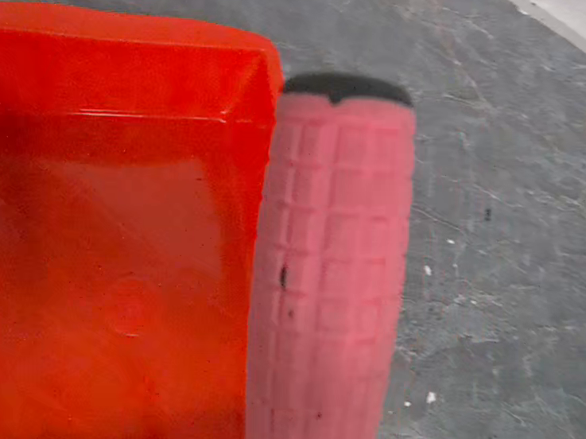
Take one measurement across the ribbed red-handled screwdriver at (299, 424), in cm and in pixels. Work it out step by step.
True size ≈ 1.9 cm
Endpoints: (246, 419), (376, 432)
Size in the image = √((376 - 246)² + (432 - 419)²) = 131 px
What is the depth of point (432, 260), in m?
0.32
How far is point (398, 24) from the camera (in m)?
0.35
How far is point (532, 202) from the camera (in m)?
0.37
